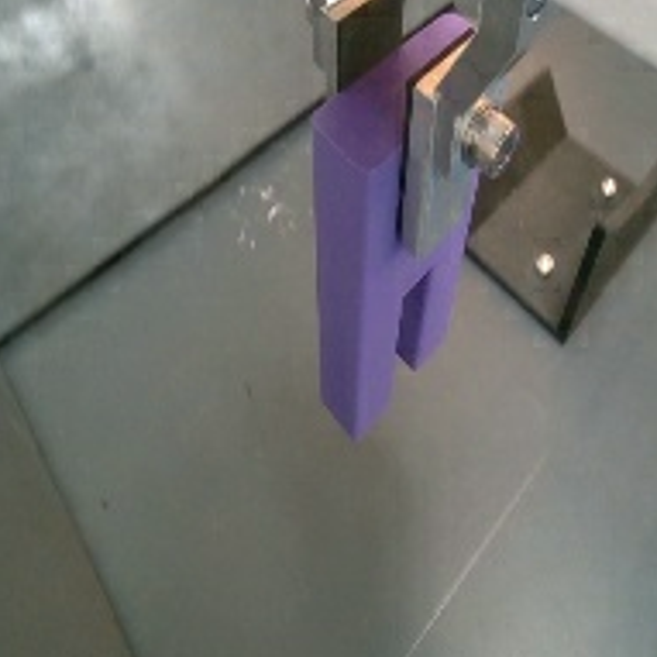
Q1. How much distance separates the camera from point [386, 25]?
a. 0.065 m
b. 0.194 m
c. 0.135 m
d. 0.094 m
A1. c

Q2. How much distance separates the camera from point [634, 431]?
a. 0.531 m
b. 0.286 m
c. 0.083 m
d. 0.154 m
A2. b

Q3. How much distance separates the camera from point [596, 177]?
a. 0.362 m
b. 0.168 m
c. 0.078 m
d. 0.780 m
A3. a

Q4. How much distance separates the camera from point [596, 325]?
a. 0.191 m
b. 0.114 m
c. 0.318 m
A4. c

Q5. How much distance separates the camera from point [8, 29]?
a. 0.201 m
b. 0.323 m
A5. b

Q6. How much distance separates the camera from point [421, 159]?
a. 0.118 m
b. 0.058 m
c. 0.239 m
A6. a

